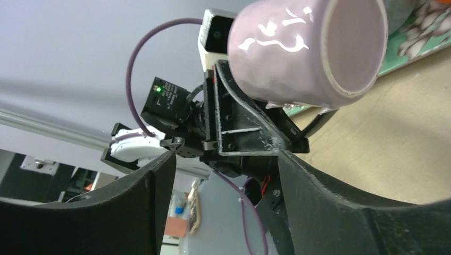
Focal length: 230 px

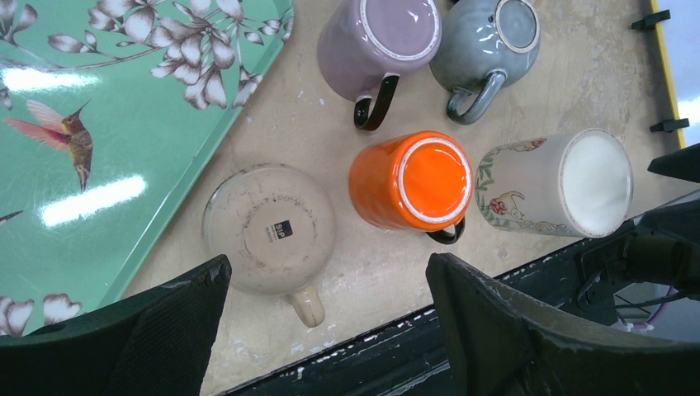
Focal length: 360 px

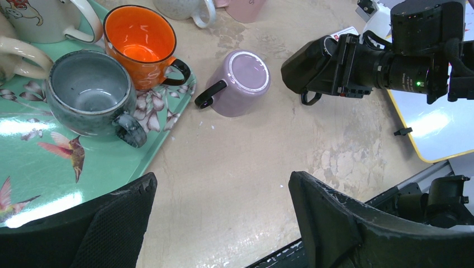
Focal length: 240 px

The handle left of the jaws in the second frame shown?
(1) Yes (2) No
(2)
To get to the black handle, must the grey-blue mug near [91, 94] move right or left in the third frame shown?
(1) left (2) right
(2)
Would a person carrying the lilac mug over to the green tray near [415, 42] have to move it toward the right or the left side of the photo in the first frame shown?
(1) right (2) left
(1)
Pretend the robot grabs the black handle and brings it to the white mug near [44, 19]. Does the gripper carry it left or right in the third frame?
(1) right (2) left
(2)
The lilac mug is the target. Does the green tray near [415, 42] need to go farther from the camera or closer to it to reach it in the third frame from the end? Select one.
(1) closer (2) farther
(1)
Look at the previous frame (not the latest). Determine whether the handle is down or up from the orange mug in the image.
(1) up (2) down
(1)
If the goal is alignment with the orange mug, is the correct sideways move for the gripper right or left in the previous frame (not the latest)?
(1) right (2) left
(1)
